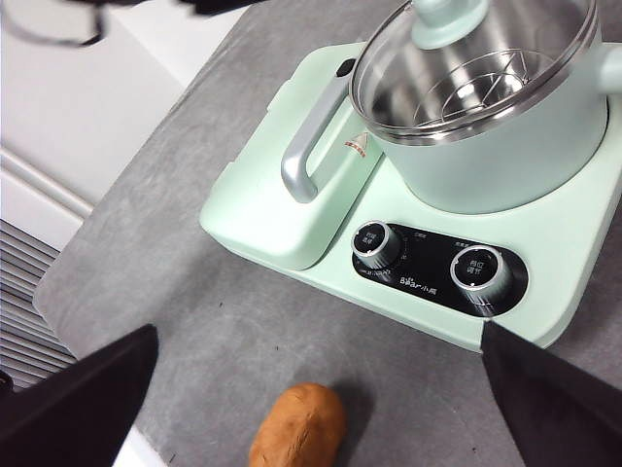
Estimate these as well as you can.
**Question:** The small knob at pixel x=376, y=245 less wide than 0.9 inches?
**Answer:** no

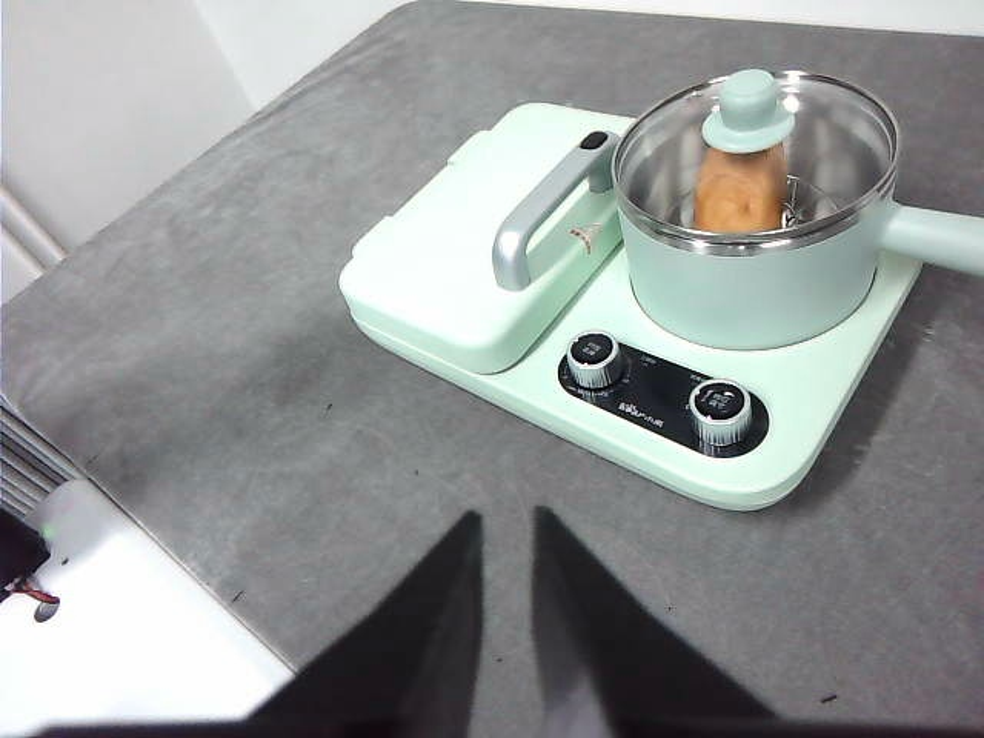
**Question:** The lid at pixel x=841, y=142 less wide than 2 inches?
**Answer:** no

